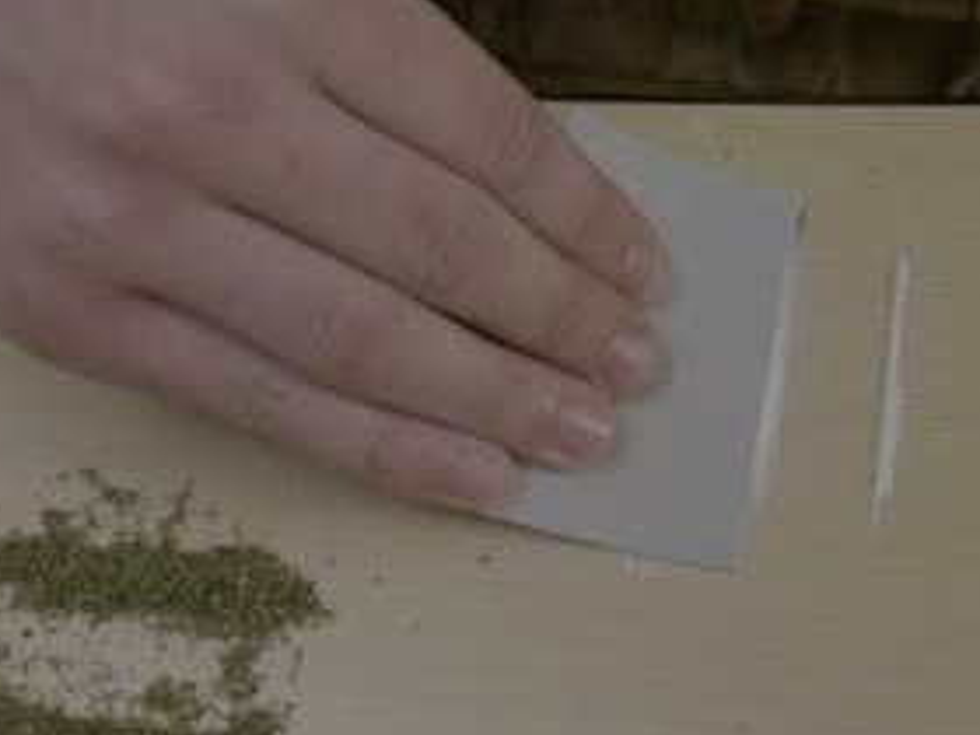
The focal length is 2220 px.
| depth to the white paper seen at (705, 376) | 39 centimetres. |
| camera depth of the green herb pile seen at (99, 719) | 37 centimetres. |
